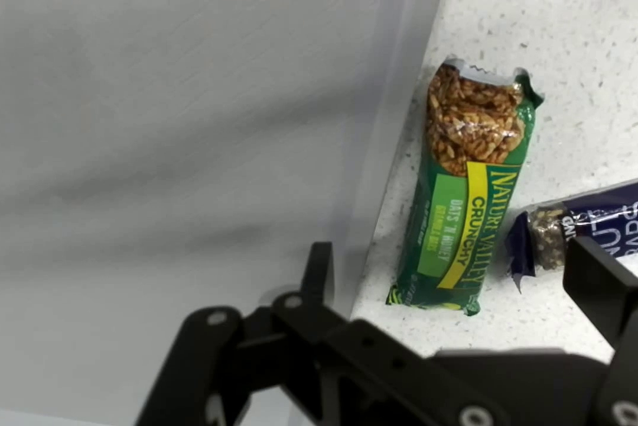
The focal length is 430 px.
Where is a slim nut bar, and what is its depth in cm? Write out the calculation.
Position in the image: (630, 213)
Edge pixels: (617, 184), (635, 253)
Apparent size = √((635 − 617)² + (253 − 184)²) = 71 px
True size ≈ 3.3 cm
Depth = focal length × true size ÷ apparent size = 430 × 3.3 ÷ 71 = 20.0 cm
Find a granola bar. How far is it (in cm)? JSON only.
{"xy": [468, 194], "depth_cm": 17.9}
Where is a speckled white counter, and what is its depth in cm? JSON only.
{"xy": [612, 71], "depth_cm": 17.8}
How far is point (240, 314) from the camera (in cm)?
10.8
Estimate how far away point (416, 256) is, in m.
0.201
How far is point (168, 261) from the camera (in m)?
0.229
